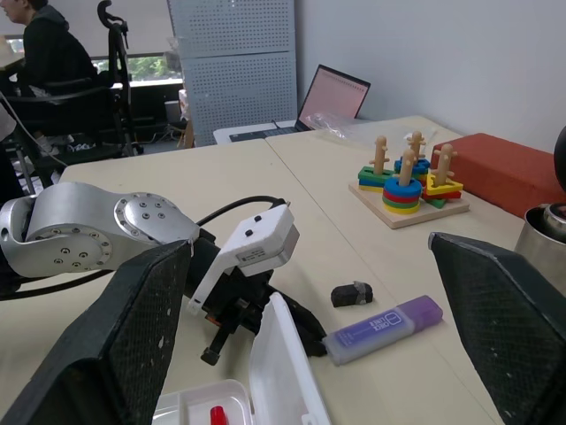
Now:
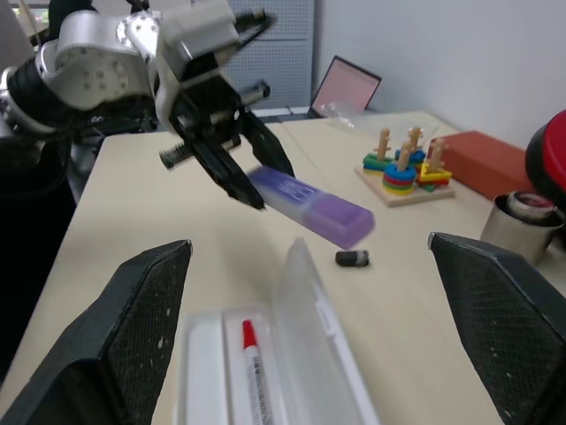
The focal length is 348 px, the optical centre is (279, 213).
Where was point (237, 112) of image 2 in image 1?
moved
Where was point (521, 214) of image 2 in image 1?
[561, 232]
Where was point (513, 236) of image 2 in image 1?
[556, 262]
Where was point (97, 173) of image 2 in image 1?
hidden
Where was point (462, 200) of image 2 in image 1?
[479, 215]
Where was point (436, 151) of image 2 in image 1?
[443, 160]
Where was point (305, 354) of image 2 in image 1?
out of view
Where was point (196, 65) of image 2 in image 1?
moved
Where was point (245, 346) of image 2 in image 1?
out of view
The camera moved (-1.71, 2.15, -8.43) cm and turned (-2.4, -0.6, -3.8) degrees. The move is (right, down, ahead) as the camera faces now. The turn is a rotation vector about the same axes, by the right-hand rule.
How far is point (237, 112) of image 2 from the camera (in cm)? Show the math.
Match in image 1: it moved, so can't triangulate
Depth by eye ≈ 27.9 cm
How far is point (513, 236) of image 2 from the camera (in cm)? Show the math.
Match in image 1: (556, 262)
Lens distortion: small
Without the rotation = (556, 262) rotated by (2.4, 0.6, 3.8) degrees = (557, 266)
Disparity in x = 557 - 513 = 44 px
Pixels from centre = 557 - 279 = 278 px
Depth = (focal length × move right - pixels from centre × move ahead) / disparity = (348 × (-1.71) - 278 × (-8.43)) / 44 = (-595.08 - (-2343.54)) / 44 = 1748.46 / 44 = 39.7 cm
